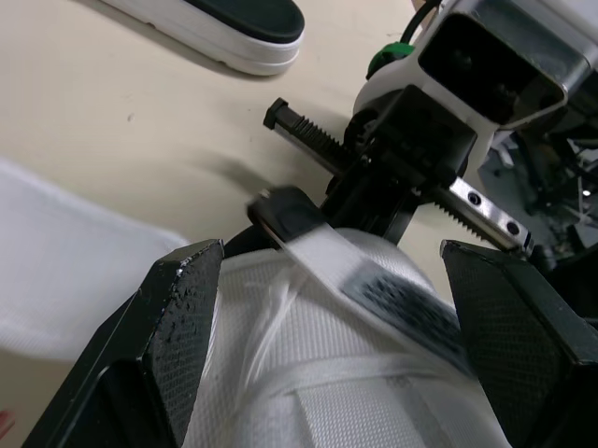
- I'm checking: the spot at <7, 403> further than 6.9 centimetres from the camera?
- Yes.
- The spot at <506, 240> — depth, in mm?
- 146 millimetres.
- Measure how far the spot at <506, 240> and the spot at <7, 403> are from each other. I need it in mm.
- 173 millimetres.
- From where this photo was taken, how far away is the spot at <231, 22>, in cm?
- 20.8 centimetres.
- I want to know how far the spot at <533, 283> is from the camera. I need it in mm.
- 71 millimetres.
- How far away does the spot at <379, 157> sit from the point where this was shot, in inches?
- 5.6 inches.
